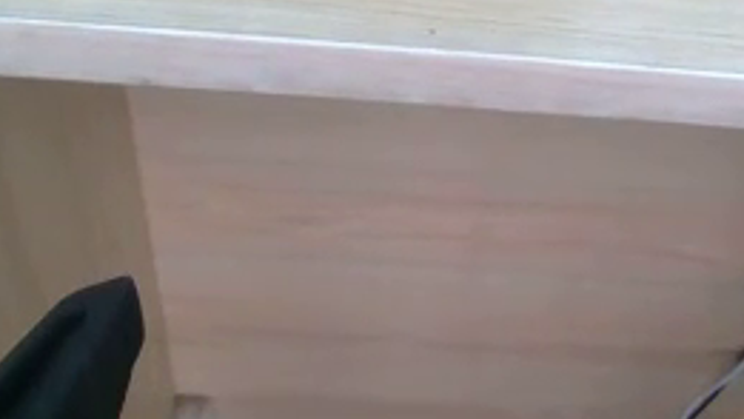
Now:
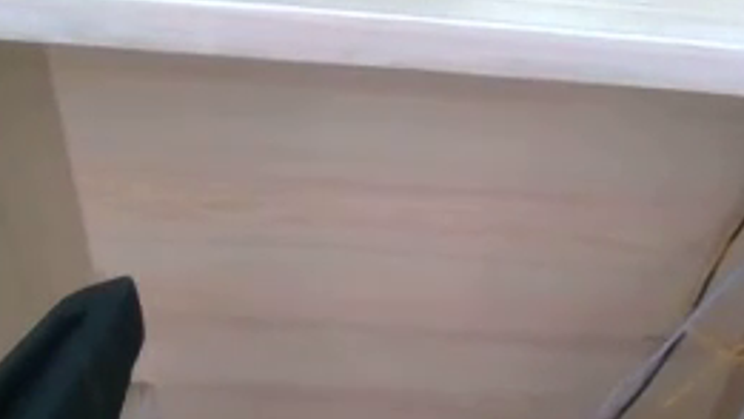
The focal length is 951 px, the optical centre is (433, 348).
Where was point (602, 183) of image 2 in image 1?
[682, 197]
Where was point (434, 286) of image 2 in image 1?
[505, 300]
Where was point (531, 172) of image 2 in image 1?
[610, 186]
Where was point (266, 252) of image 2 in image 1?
[336, 266]
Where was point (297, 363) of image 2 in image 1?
[362, 377]
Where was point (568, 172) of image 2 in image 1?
[648, 186]
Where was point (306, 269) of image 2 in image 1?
[376, 283]
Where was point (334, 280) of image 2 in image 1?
[404, 295]
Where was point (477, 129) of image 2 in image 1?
[558, 143]
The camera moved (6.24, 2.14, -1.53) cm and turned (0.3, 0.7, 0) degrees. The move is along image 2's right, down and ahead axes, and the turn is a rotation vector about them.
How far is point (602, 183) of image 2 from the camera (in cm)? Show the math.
In image 1: (682, 197)
Lens distortion: small
Corrected for the turn = (682, 197) rotated by (-0.3, -0.7, 0) degrees = (669, 203)
Shift in x = 669 − 602 = 67 px
Pixels from centre = 669 − 433 = 236 px
Depth = (focal length × move right − pixels from centre × move ahead) / shift = (951 × 6.24 − 236 × (-1.53)) / 67 = (5934.24 − (-361.08)) / 67 = 6295.32 / 67 = 94.0 cm
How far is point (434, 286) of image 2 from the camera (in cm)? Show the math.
In image 1: (505, 300)
Lens distortion: small
Corrected for the turn = (505, 300) rotated by (-0.3, -0.7, 0) degrees = (493, 305)
Shift in x = 493 − 434 = 59 px
Pixels from centre = 493 − 433 = 60 px
Depth = (focal length × move right − pixels from centre × move ahead) / shift = (951 × 6.24 − 60 × (-1.53)) / 59 = (5934.24 − (-91.8)) / 59 = 6026.04 / 59 = 102.1 cm
